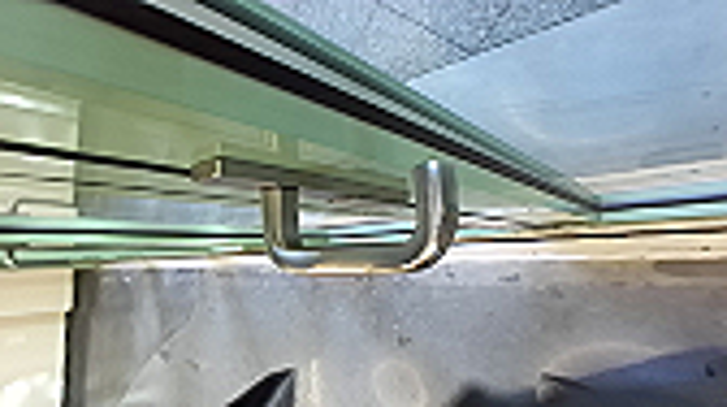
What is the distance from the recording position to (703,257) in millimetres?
912

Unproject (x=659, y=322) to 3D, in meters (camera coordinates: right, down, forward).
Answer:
(0.724, 0.290, 0.947)

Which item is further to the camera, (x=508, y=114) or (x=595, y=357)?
(x=508, y=114)

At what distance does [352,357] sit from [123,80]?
1536 millimetres

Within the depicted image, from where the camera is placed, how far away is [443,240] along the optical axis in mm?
178

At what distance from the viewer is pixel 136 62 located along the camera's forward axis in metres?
0.136

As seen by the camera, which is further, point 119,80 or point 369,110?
point 369,110

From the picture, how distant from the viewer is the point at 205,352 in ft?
7.179

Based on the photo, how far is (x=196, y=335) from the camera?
225.5 cm

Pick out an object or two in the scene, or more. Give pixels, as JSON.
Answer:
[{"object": "bent handle", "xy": [361, 257]}]

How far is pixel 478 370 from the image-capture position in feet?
3.995

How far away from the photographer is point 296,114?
189mm

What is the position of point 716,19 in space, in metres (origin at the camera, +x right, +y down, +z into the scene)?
(0.851, -0.442, 0.935)

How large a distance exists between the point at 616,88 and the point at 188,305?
92.33 inches

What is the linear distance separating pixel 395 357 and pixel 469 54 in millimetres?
1087

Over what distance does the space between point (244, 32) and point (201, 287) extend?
2.359 m

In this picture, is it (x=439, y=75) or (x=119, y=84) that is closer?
(x=119, y=84)

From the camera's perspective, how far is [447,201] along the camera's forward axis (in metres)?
0.177
